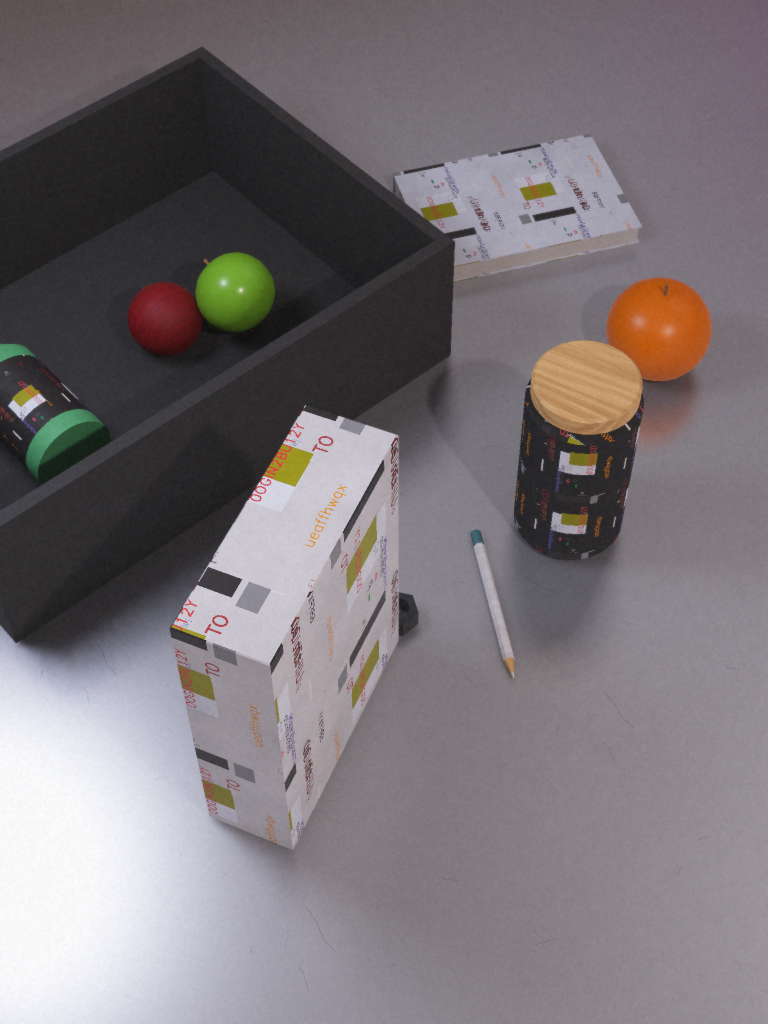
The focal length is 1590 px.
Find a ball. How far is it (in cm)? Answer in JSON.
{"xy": [164, 319], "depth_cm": 119.1}
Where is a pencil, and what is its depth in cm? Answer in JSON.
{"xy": [493, 600], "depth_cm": 109.0}
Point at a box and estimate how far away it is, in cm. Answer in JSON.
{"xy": [293, 624], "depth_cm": 82.8}
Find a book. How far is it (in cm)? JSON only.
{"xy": [522, 205], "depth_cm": 131.2}
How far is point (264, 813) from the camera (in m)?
0.961
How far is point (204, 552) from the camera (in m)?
1.125
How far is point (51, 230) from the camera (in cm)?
127.6
